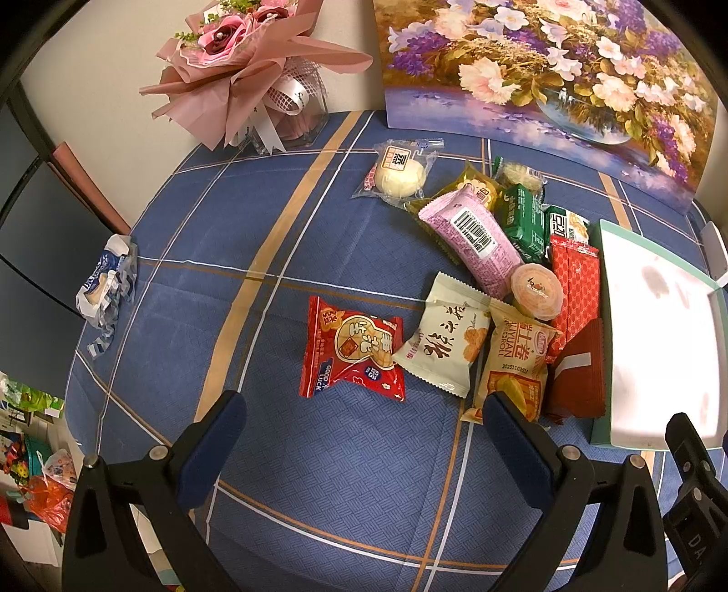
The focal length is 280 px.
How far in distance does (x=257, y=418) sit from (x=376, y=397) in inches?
4.13

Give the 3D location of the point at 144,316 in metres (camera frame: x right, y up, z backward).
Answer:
(-0.299, -0.006, -0.298)

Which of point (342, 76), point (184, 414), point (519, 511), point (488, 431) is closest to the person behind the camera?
point (488, 431)

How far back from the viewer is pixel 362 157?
34.9cm

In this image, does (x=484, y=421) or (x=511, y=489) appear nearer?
(x=484, y=421)

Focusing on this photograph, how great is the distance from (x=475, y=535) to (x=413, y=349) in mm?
160

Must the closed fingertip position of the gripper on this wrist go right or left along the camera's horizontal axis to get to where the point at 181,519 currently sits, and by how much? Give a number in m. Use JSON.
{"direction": "left", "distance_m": 0.041}

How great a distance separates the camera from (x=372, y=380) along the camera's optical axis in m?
0.197

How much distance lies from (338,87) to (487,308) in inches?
18.45

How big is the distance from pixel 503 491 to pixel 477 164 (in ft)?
1.202

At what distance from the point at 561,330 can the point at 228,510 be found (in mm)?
328

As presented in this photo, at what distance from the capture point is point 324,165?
1.162 feet

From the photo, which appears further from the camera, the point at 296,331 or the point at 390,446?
the point at 296,331

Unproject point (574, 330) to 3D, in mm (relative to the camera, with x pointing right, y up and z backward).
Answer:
(179, -15, -187)

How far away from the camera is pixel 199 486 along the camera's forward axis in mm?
61

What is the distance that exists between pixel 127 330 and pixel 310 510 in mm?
345

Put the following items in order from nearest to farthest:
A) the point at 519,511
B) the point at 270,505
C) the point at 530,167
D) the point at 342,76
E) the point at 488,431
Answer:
the point at 488,431 < the point at 519,511 < the point at 270,505 < the point at 530,167 < the point at 342,76

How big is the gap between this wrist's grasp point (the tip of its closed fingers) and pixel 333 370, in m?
0.053

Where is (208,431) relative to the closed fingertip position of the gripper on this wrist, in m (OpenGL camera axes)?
(-0.049, -0.003, 0.057)

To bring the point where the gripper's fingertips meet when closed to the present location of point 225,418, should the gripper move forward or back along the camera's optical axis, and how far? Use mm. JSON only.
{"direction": "back", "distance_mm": 45}

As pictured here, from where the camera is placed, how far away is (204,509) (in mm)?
180

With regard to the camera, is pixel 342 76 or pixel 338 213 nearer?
pixel 338 213

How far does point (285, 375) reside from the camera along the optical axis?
232mm

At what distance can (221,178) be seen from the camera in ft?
1.320

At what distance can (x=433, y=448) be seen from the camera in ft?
0.614

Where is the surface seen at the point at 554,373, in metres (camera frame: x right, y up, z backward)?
(0.134, -0.043, -0.159)

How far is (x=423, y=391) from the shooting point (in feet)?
0.681
